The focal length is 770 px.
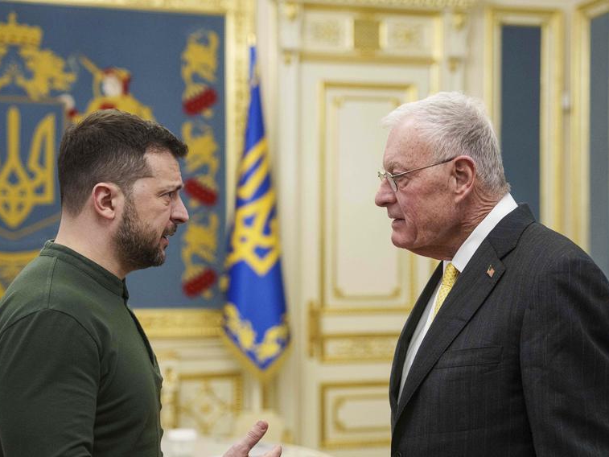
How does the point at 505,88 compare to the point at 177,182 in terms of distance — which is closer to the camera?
the point at 177,182

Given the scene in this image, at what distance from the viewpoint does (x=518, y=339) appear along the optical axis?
1.50 meters

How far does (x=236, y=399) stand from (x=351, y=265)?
110 centimetres

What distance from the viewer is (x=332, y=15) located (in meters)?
4.91

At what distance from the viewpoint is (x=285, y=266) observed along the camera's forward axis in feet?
15.7

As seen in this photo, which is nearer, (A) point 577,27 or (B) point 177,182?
(B) point 177,182

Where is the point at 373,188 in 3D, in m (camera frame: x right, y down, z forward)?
(0.44, -0.25, 4.90)

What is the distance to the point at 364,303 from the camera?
492 centimetres

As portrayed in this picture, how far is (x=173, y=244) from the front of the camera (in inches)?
185

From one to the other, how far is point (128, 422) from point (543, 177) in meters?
4.24

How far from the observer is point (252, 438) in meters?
1.54

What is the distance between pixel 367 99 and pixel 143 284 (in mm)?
1830

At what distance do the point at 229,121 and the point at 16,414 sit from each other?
362cm

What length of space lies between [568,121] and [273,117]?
1.99 m

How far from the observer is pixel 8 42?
448 cm

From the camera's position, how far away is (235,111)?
4.75m

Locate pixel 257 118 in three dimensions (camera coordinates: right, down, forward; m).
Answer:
(-0.28, -0.65, 4.56)

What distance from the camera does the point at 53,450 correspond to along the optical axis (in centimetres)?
125

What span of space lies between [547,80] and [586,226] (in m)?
1.01

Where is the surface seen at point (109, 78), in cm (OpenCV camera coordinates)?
(-116, -90, 460)

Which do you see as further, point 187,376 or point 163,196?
point 187,376
